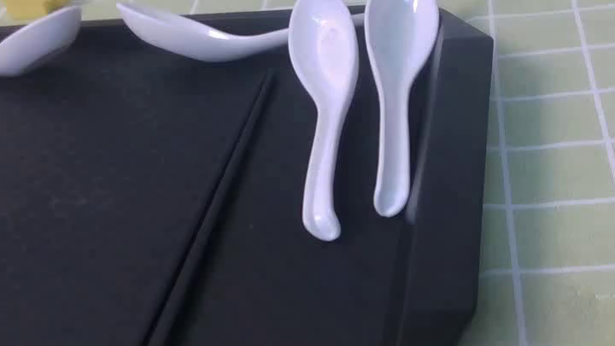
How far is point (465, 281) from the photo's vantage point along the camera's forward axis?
259mm

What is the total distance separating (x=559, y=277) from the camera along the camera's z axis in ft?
0.898

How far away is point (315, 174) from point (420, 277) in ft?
0.258

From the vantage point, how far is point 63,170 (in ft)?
1.240

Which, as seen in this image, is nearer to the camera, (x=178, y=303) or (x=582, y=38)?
(x=178, y=303)

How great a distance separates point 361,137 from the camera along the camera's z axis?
0.352 m

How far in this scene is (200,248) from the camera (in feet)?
1.051

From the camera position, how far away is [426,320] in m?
0.251

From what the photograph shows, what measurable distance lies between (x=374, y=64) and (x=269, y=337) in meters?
0.151

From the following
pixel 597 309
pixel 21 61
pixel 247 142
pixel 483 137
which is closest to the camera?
pixel 597 309

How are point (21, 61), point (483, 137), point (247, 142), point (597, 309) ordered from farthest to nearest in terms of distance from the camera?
point (21, 61), point (247, 142), point (483, 137), point (597, 309)

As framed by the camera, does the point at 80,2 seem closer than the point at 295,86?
No

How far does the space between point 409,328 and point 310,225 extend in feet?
0.242

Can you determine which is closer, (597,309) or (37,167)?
(597,309)

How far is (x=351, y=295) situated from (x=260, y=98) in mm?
138

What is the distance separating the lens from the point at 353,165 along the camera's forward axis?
0.340 m

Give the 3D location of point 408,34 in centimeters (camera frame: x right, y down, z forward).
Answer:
(5.0, -6.9, 38.3)

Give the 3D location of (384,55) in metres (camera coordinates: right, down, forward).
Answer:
(0.038, -0.057, 0.377)

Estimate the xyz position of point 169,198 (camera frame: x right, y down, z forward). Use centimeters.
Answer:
(-6.0, 1.1, 34.9)

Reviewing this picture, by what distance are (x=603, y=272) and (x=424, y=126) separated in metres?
0.097

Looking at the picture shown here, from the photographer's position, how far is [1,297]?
0.324m

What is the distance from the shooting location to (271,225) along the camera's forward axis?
323mm
